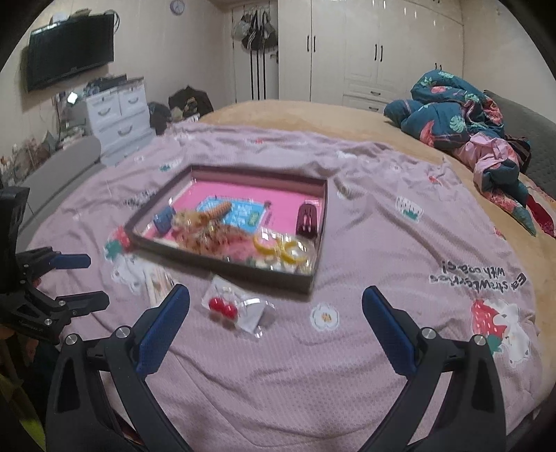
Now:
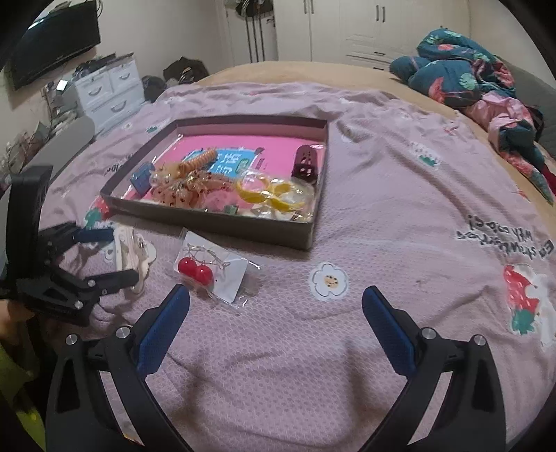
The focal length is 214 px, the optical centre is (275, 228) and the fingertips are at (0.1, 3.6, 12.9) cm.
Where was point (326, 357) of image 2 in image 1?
[324, 370]
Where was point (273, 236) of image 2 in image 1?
[283, 283]
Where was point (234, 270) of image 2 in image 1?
[254, 309]
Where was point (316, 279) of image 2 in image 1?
[315, 315]
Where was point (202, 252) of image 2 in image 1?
[229, 293]
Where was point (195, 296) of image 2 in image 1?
[220, 326]
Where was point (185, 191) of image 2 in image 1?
[209, 240]
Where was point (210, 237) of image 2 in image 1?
[233, 281]
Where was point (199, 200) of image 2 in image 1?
[220, 248]
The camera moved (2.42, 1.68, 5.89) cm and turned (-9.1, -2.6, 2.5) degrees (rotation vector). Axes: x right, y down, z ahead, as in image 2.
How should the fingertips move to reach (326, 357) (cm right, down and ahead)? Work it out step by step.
Same point in image 1: (324, 370)
Lens distortion: too large to triangulate
Depth ≈ 12.6 cm
Right of the camera ≈ 3.5 cm
Down from the camera ≈ 8.9 cm
Offset = (right, down, depth) - fingertips = (3.5, 8.9, 12.6) - (0.1, 3.6, 12.9) = (3.4, 5.3, -0.3) cm
Between the fingers? no
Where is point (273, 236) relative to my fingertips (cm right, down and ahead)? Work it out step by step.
Same point in image 1: (283, 283)
Lens distortion: small
With the camera's turn undone = (283, 283) rotated by (9.1, 2.6, -2.5) degrees = (294, 247)
Parallax in x = 294 - 273 = 21 px
Pixels from centre = 294 - 275 = 19 px
Depth = (focal length · move right - pixels from centre · move ahead) / parallax = (214 · 2.42 - 19 · 5.89) / 21 = (517.88 - 111.91) / 21 = 405.97 / 21 = 19.3 cm
Right of the camera = (x - centre x) · depth / focal length = (273 - 275) · 19.3 / 214 = -0.2 cm
Down from the camera = (y - centre y) · depth / focal length = (236 - 228) · 19.3 / 214 = 0.7 cm
Offset = (right, down, depth) - fingertips = (-0.2, 0.7, 19.3) - (0.1, 3.6, 12.9) = (-0.3, -2.9, 6.4) cm
Between the fingers? no
